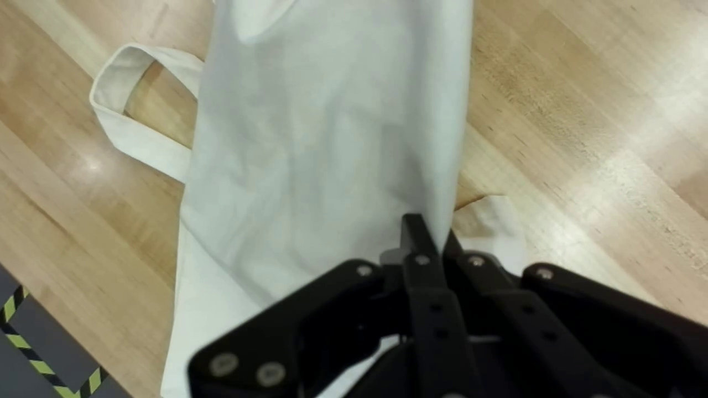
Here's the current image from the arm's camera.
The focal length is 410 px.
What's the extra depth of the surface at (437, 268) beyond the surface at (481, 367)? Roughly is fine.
Around 4 cm, I think.
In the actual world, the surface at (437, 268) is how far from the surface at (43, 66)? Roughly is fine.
roughly 34 cm
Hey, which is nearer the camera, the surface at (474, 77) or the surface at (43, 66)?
The surface at (474, 77), it seems.
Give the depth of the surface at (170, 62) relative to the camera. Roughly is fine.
Roughly 28 cm from the viewpoint.
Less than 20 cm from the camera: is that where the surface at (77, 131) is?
No.
